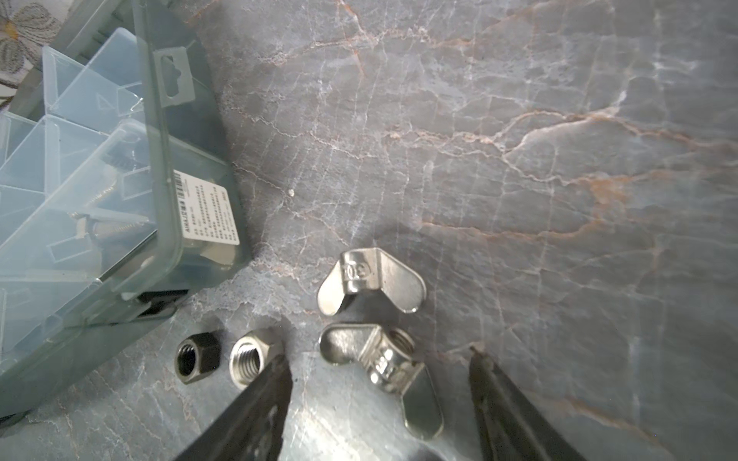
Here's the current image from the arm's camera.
Q: If I'm looking through this camera, how far away is the silver wing nut at 385,361?
A: It's roughly 96 mm from the lens.
Q: how wide the black nut at 197,357 is?
A: Something like 24 mm.
